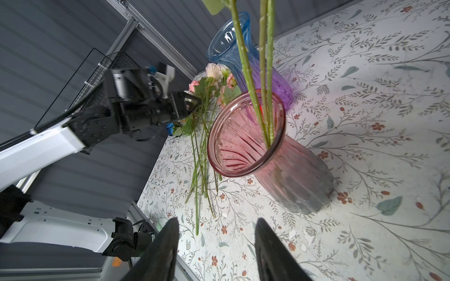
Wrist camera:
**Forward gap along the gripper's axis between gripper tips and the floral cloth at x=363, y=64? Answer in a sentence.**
The along-axis distance from the fingertips to the floral cloth at x=363, y=64 works out to 28.4 cm.

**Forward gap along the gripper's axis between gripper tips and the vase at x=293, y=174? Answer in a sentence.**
The along-axis distance from the fingertips to the vase at x=293, y=174 works out to 9.5 cm.

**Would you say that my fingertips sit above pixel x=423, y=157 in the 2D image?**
No.

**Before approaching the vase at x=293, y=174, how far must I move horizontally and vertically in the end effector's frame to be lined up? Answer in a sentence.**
The in-plane displacement from the gripper axis to the vase at x=293, y=174 amounts to 9.8 cm right and 4.1 cm down.

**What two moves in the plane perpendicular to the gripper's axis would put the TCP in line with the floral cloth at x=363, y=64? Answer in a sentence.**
Lining up the fingers on the floral cloth at x=363, y=64 means moving them 30.4 cm right and 6.6 cm up.

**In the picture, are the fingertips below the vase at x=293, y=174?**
Yes.

